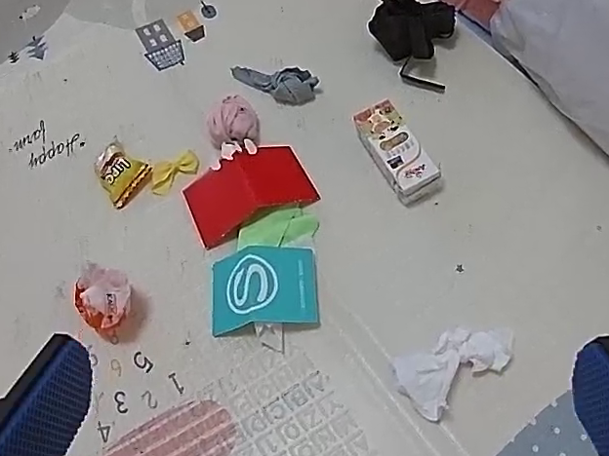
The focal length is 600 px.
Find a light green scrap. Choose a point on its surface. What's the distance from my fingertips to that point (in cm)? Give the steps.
Where the fingertips would meet: pixel (339, 344), depth ~ 12.9 cm
Light green scrap: pixel (280, 228), depth ~ 66.8 cm
Ahead = object depth - fingertip depth = 66.8 - 12.9 = 53.9 cm
Right of the fingertips ~ -6.1 cm
Down from the fingertips ~ 1.9 cm
Straight-line distance = sqrt(ahead**2 + right**2 + down**2) = sqrt(53.9**2 + (-6.1)**2 + 1.9**2) = 54.3 cm
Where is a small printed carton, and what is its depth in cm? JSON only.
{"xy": [397, 155], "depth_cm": 68.5}
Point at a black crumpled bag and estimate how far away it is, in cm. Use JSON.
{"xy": [412, 25], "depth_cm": 76.6}
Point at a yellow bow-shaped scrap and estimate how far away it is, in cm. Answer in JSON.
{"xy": [175, 171], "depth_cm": 73.2}
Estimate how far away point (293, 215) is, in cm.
67.8
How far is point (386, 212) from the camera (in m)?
0.69
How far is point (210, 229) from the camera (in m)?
0.68
